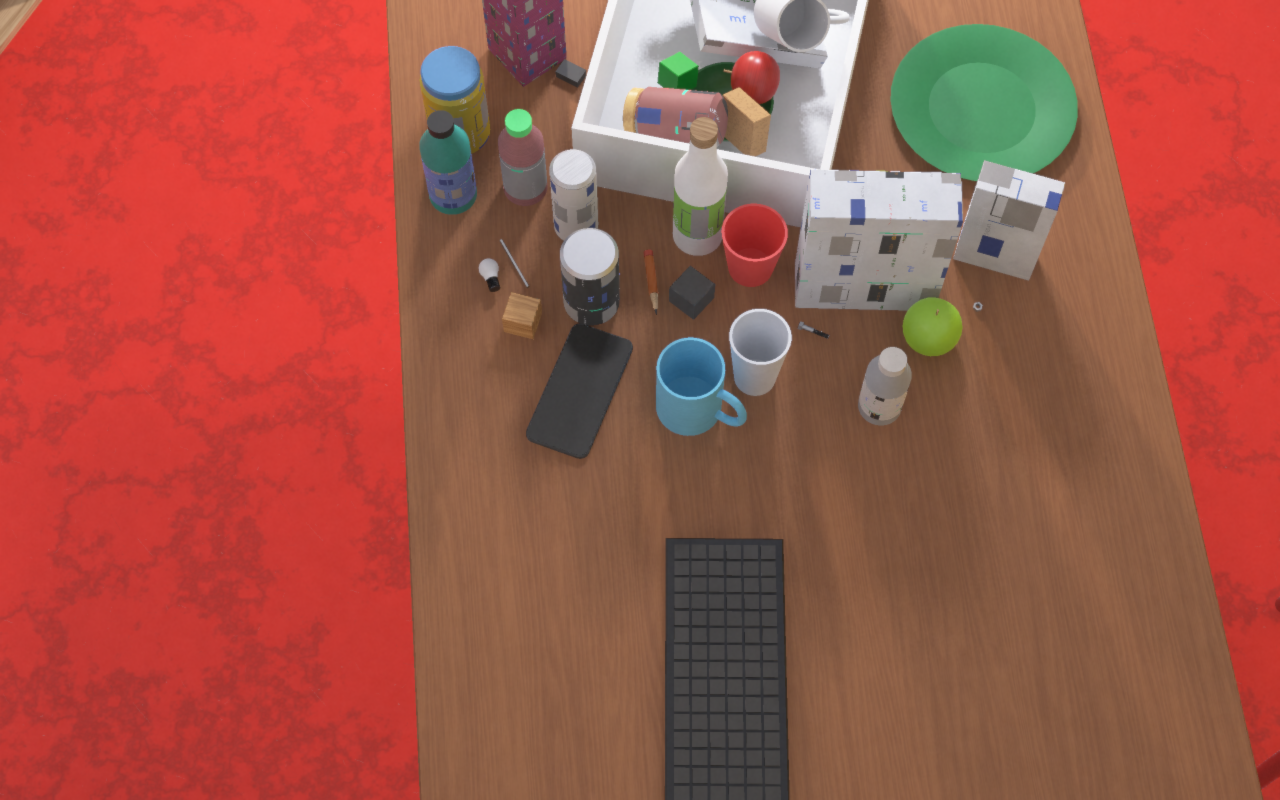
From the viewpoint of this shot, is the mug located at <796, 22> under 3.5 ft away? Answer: nope
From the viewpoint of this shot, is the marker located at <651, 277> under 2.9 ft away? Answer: nope
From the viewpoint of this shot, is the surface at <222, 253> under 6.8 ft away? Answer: nope
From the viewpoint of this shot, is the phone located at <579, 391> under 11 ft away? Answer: yep
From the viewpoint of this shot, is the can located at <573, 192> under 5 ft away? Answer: nope
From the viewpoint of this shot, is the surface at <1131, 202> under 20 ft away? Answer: yep
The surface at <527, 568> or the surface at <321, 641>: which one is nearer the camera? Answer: the surface at <527, 568>
